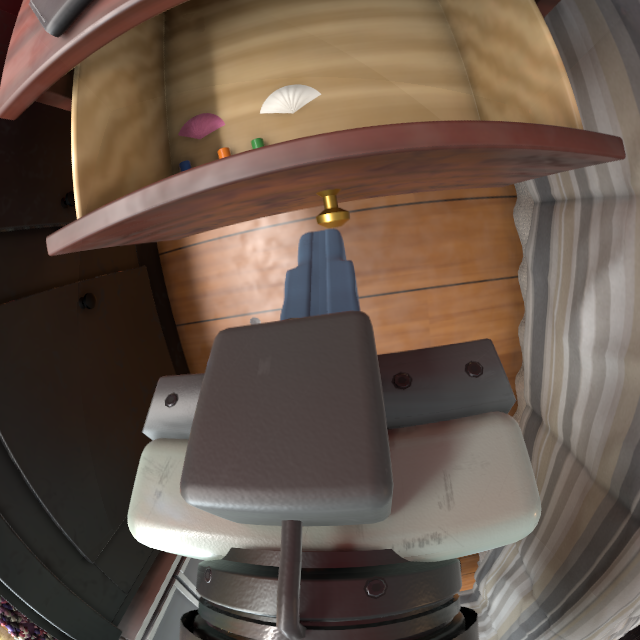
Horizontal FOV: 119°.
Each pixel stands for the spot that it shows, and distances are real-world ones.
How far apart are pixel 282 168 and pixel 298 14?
0.321 meters

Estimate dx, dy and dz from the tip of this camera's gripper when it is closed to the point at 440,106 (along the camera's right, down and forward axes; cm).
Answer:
(13.2, -20.5, 11.5)

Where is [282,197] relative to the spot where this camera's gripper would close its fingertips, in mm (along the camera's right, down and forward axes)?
(-31, -60, 69)

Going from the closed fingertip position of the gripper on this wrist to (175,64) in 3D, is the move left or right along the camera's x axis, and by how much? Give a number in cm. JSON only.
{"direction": "left", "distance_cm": 19.2}

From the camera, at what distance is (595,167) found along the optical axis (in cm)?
24.3

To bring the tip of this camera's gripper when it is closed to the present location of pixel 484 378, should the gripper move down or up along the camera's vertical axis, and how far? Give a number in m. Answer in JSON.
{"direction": "down", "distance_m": 0.047}

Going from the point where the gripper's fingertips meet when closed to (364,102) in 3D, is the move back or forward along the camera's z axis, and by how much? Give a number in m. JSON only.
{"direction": "forward", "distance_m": 0.124}

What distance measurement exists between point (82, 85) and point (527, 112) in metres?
0.386

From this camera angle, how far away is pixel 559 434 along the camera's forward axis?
1.333 feet

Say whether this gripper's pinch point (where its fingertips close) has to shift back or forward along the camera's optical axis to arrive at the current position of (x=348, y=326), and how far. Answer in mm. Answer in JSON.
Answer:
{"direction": "back", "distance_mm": 101}

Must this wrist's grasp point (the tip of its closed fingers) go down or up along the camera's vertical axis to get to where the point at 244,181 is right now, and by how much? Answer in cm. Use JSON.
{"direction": "up", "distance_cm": 3.7}

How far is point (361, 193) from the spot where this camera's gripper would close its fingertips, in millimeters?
151

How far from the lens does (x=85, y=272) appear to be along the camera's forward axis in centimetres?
44.8

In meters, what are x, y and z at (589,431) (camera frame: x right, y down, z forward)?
(0.405, 0.168, 0.318)

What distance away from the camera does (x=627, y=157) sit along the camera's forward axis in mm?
183

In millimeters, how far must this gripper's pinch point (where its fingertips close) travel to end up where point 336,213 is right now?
86

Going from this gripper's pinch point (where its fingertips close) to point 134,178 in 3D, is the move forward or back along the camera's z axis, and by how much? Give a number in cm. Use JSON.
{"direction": "forward", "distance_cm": 9.3}

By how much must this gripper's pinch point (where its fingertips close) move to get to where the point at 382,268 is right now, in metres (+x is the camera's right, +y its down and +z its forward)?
(0.133, -0.078, 0.500)

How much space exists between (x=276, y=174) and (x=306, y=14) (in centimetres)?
31.8

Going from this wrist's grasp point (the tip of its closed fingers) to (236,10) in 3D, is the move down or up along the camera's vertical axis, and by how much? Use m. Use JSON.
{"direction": "up", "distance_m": 0.371}
